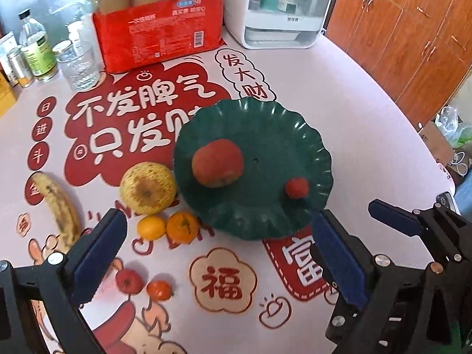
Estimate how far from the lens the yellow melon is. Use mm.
254 mm.
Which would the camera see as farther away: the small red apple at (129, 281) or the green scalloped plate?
The green scalloped plate.
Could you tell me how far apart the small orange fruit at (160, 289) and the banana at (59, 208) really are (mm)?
170 mm.
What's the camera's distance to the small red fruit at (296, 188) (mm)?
289 mm.
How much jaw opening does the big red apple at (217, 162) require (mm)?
68 mm.
